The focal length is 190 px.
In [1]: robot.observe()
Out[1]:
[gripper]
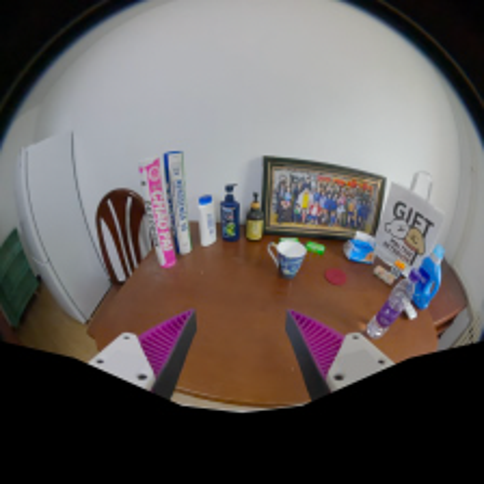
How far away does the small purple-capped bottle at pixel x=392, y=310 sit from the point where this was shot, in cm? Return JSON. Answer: {"result_cm": 33.2}
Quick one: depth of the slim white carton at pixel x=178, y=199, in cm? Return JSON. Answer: {"result_cm": 59.8}
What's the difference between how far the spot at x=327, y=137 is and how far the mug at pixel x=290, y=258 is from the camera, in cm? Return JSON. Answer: {"result_cm": 14.8}
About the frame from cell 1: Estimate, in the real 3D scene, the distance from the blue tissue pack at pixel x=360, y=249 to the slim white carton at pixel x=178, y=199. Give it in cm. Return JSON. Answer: {"result_cm": 72.4}
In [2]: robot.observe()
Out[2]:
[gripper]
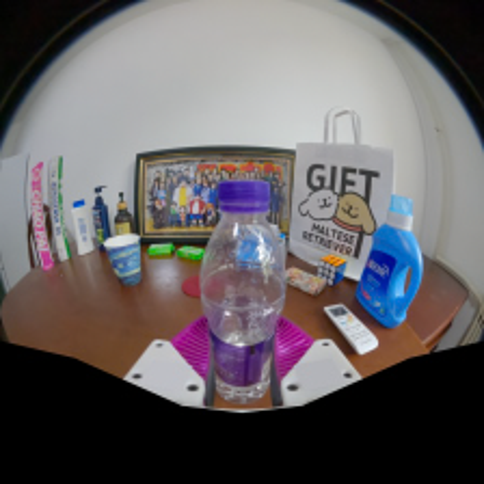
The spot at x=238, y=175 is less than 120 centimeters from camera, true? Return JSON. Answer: {"result": true}
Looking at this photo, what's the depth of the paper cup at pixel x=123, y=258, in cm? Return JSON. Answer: {"result_cm": 34.9}
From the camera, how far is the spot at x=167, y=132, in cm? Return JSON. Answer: {"result_cm": 61.3}
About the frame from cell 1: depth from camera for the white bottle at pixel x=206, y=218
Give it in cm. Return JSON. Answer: {"result_cm": 71.7}
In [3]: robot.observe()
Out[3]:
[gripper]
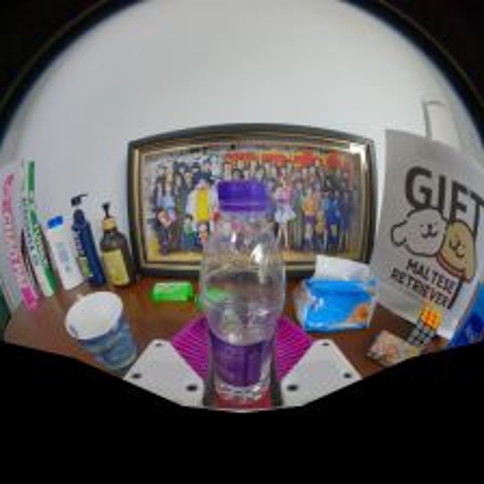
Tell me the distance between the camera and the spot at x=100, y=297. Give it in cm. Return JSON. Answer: {"result_cm": 19.9}
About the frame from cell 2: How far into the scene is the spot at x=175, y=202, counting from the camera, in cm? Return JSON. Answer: {"result_cm": 63.1}
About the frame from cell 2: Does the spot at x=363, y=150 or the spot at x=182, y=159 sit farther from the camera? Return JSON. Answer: {"result": "spot at x=182, y=159"}
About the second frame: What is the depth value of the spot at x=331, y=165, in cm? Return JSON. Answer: {"result_cm": 42.5}
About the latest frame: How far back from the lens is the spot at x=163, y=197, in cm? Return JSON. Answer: {"result_cm": 40.3}
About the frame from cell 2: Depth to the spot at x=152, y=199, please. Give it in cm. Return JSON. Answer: {"result_cm": 62.4}
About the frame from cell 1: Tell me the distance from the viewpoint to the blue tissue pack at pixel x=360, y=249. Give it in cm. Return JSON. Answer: {"result_cm": 67.3}
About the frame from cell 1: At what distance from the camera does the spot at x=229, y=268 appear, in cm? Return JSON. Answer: {"result_cm": 65.8}
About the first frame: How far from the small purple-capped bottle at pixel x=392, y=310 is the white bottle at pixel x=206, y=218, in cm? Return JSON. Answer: {"result_cm": 69.2}
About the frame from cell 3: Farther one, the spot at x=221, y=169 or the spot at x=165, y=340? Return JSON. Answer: {"result": "spot at x=221, y=169"}
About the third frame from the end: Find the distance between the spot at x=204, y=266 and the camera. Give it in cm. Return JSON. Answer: {"result_cm": 66.5}
